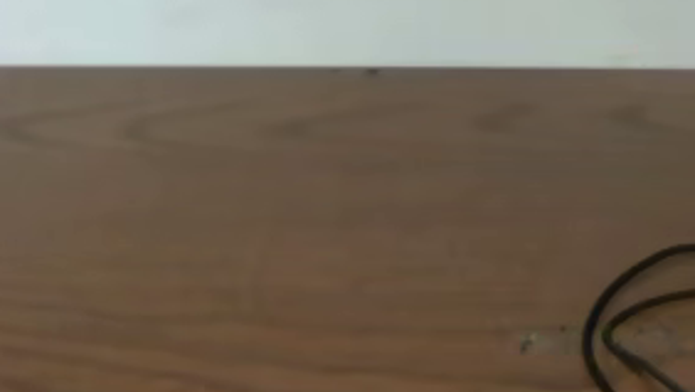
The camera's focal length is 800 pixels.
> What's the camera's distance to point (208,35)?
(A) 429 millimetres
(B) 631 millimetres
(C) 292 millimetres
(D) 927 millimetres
(B) 631 millimetres
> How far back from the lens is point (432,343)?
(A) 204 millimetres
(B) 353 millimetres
(B) 353 millimetres
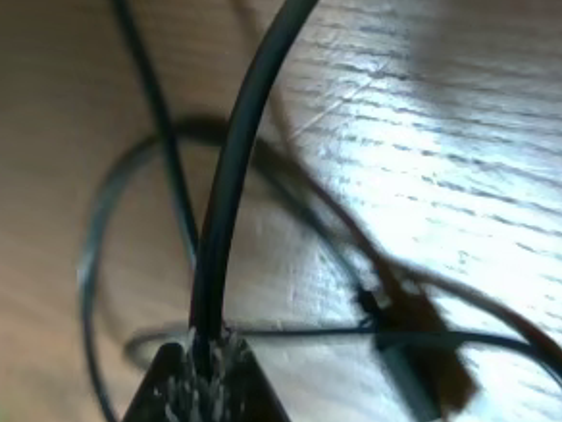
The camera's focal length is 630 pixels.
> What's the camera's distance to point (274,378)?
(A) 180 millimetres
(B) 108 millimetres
(A) 180 millimetres
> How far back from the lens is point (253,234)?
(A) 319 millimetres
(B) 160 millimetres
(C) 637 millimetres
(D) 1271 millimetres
(B) 160 millimetres
